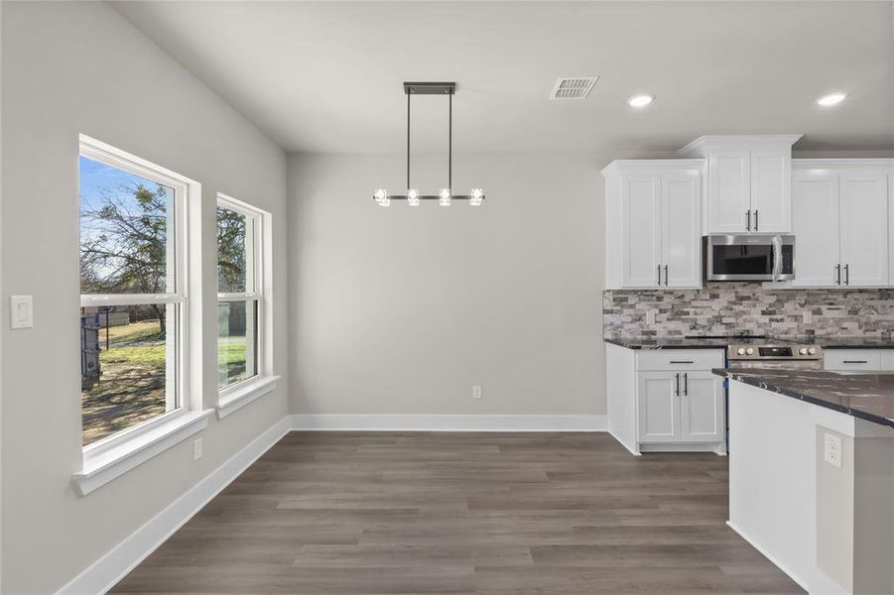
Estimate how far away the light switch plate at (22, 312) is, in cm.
175.8
